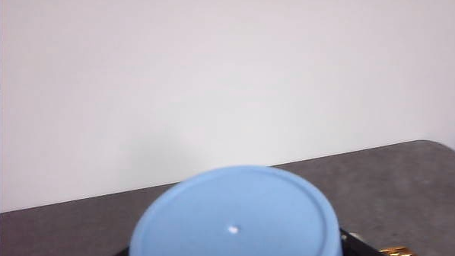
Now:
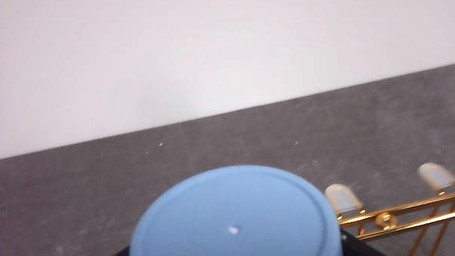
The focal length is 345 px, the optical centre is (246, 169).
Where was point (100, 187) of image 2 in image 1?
[111, 234]
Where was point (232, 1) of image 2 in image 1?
[226, 95]
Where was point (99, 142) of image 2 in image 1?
[110, 195]
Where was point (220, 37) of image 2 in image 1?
[215, 119]
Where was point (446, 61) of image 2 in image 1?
[396, 140]
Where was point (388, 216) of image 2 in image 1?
out of view
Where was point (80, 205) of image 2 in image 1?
[95, 248]
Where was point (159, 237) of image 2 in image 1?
moved
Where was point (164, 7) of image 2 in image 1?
[174, 98]
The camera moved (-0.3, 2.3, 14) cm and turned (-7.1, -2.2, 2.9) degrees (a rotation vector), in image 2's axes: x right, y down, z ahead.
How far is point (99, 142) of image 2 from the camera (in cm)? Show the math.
In image 1: (110, 195)
Lens distortion: small
Without the rotation = (110, 195) rotated by (7.1, 2.2, -2.9) degrees = (126, 159)
Parallax in x = 126 − 99 = 27 px
Pixels from centre = 126 − 246 = -120 px
Depth = (focal length × move right − pixels from centre × move ahead) / parallax = (345 × (-0.3) − (-120) × 14) / 27 = (-103.5 − (-1680)) / 27 = 1576.5 / 27 = 58.4 cm
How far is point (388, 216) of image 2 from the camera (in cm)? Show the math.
In image 1: out of view, so can't triangulate
Depth by eye ≈ 19.7 cm
